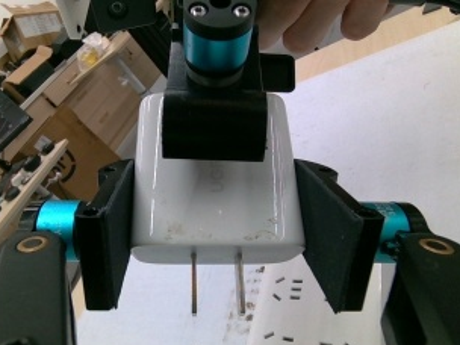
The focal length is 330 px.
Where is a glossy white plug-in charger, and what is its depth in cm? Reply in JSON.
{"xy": [217, 209], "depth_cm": 9.3}
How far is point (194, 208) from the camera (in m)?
0.093
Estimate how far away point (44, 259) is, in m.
0.064
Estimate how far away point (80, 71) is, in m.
2.606
